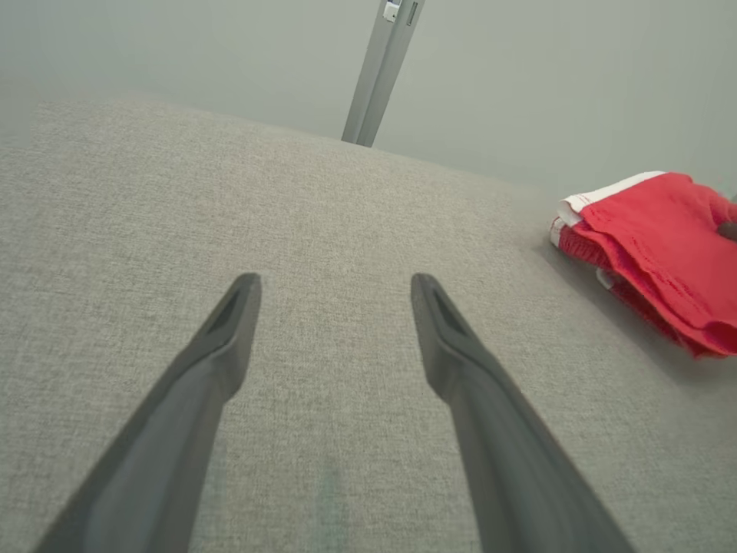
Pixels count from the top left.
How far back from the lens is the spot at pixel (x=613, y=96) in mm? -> 769
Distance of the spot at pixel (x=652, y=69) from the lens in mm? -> 744
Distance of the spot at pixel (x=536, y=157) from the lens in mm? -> 836
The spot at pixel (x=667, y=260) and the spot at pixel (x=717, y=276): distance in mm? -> 37
